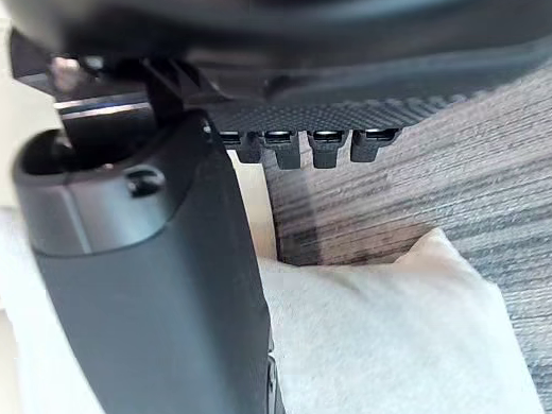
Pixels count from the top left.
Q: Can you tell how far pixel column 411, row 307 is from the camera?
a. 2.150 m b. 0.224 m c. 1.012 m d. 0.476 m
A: b.
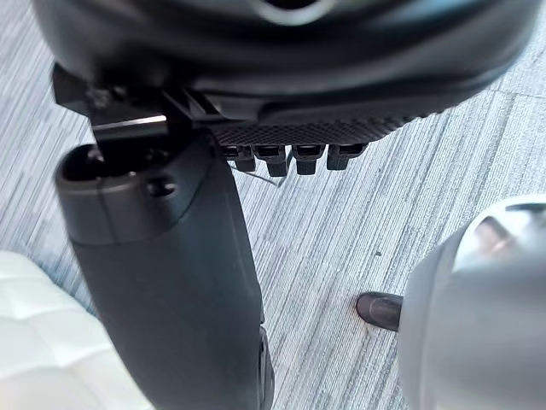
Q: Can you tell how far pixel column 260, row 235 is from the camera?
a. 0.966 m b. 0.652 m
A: b.
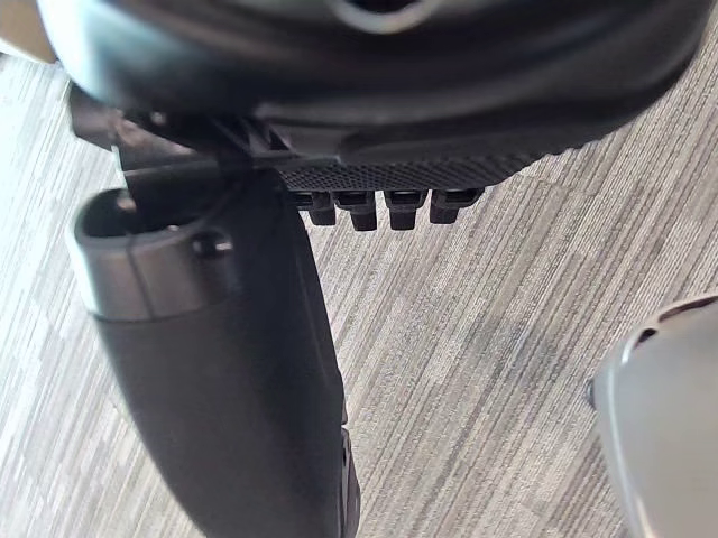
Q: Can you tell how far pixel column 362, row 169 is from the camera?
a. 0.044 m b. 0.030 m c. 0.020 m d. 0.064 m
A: d.
